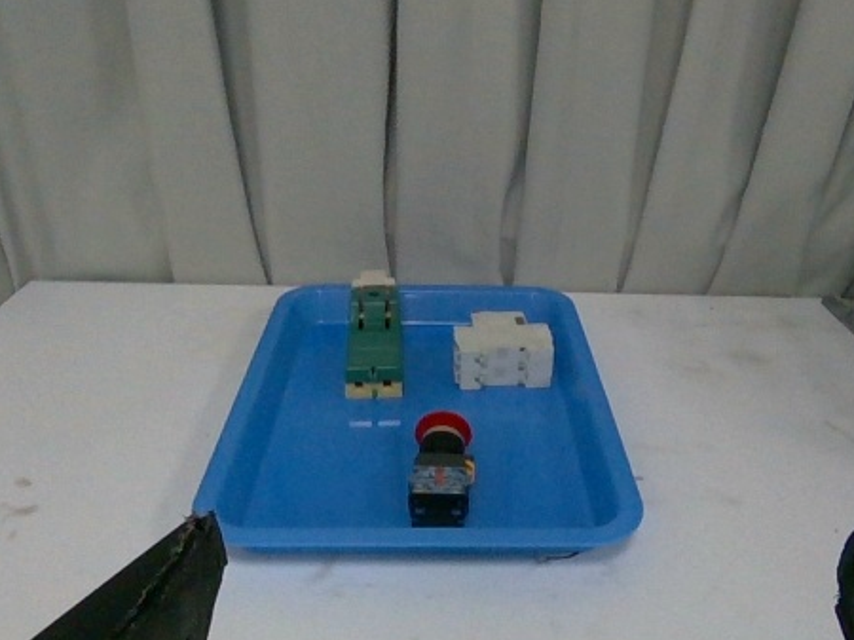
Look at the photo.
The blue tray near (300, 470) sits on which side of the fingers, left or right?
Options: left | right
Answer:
left
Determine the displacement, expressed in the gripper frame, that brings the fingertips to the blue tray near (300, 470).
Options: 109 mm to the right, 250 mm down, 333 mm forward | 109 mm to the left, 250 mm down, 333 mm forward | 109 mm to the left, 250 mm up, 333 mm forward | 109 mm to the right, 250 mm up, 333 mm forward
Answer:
109 mm to the left, 250 mm down, 333 mm forward
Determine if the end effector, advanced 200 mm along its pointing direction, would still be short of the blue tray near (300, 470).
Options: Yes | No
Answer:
Yes
